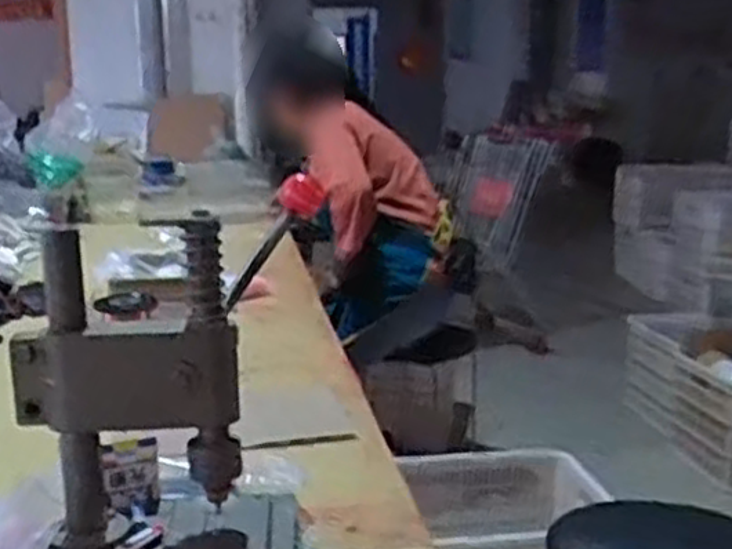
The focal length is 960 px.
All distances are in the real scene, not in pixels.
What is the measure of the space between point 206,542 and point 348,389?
480 millimetres

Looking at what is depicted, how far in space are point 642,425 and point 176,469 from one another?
1.796m

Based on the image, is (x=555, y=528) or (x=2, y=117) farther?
(x=2, y=117)

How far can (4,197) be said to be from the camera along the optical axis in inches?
93.34

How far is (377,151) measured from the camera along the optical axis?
6.894 feet

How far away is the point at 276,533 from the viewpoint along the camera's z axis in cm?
81.7

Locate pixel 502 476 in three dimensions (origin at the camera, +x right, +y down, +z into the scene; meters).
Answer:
(0.293, 0.437, 2.053)

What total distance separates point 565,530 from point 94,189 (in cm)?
173.8

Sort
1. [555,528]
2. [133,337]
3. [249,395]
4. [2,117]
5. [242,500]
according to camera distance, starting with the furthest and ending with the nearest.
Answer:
[2,117]
[555,528]
[249,395]
[242,500]
[133,337]

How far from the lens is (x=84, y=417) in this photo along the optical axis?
29.42 inches

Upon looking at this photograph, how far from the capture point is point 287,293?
1821 millimetres

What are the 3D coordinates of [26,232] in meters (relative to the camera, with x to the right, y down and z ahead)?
(-0.824, -0.102, 2.304)

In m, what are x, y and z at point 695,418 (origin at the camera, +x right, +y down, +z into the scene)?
(0.816, 0.360, 2.396)

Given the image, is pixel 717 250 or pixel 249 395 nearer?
pixel 249 395

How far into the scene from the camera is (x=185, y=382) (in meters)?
0.745

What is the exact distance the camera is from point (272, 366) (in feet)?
4.586

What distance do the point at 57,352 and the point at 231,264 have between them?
1.590 m

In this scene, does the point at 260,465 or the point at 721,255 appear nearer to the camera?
the point at 260,465

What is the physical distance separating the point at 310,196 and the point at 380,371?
0.707 meters

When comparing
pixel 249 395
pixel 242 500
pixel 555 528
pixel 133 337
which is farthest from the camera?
pixel 555 528

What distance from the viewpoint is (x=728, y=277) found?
249.4cm

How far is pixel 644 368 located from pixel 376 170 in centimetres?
89.2

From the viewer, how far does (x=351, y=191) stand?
209.4 cm
